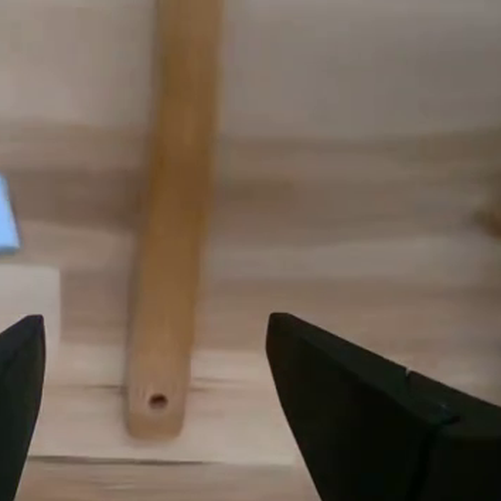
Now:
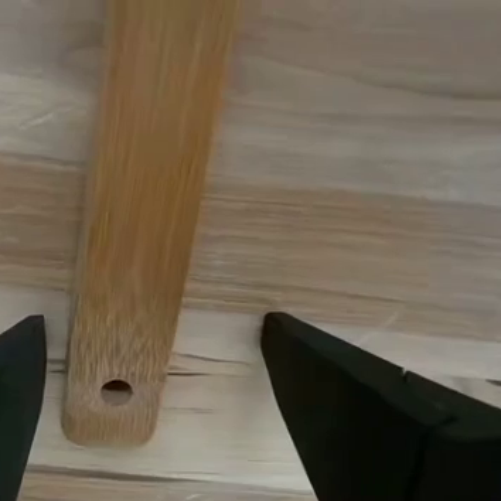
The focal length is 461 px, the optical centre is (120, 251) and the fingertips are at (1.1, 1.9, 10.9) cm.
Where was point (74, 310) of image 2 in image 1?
[129, 353]
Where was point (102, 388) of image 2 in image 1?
[149, 402]
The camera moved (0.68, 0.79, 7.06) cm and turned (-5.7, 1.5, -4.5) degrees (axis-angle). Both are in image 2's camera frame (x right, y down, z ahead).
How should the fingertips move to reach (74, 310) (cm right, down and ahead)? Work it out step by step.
Same point in image 1: (129, 353)
Lens distortion: small
With the camera's turn undone = (129, 353) rotated by (5.7, -1.5, 4.5) degrees = (111, 306)
Parallax in x = 111 - 74 = 37 px
Pixels from centre = 111 - 120 = -9 px
Depth = (focal length × move right - pixels from centre × move ahead) / parallax = (461 × 0.68 - (-9) × 7.06) / 37 = (313.48 - (-63.54)) / 37 = 377.02 / 37 = 10.2 cm
Right of the camera = (x - centre x) × depth / focal length = (74 - 120) × 10.2 / 461 = -1.0 cm
Down from the camera = (y - centre y) × depth / focal length = (310 - 251) × 10.2 / 461 = 1.3 cm
From the fingertips = (right, down, depth) - fingertips = (-1.0, 1.3, 10.2) - (1.1, 1.9, 10.9) = (-2.1, -0.6, -0.7) cm
Between the fingers? maybe
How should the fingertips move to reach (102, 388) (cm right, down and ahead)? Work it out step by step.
Same point in image 1: (149, 402)
Lens distortion: small
With the camera's turn undone = (149, 402) rotated by (5.7, -1.5, 4.5) degrees = (126, 354)
Parallax in y = 354 - 388 = -34 px
Pixels from centre = 354 - 251 = 103 px
Depth = (focal length × move down - pixels from centre × move ahead) / parallax = (461 × 0.79 - 103 × 7.06) / (-34) = (364.19 - 727.18) / (-34) = -362.99 / (-34) = 10.7 cm
Right of the camera = (x - centre x) × depth / focal length = (102 - 120) × 10.7 / 461 = -0.4 cm
Down from the camera = (y - centre y) × depth / focal length = (388 - 251) × 10.7 / 461 = 3.2 cm
From the fingertips = (right, down, depth) - fingertips = (-0.4, 3.2, 10.7) - (1.1, 1.9, 10.9) = (-1.5, 1.3, -0.2) cm
Between the fingers? maybe
